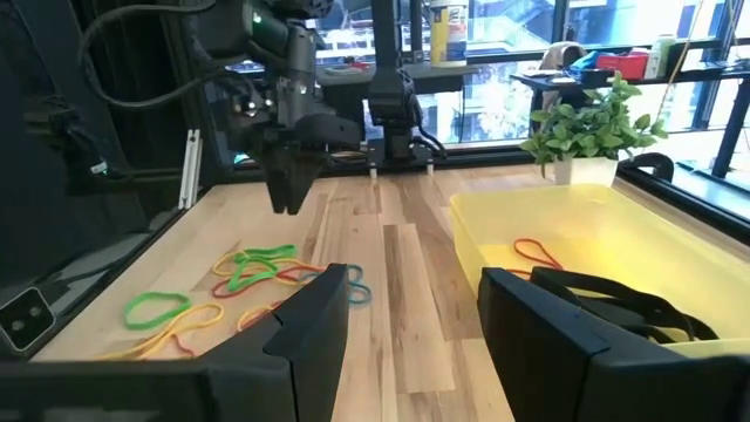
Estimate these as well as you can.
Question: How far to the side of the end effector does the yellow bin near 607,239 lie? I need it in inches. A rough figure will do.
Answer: 10in right.

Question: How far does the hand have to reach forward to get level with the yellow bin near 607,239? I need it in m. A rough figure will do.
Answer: 0.30m.

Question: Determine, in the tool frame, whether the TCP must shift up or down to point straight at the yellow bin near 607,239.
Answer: Down.

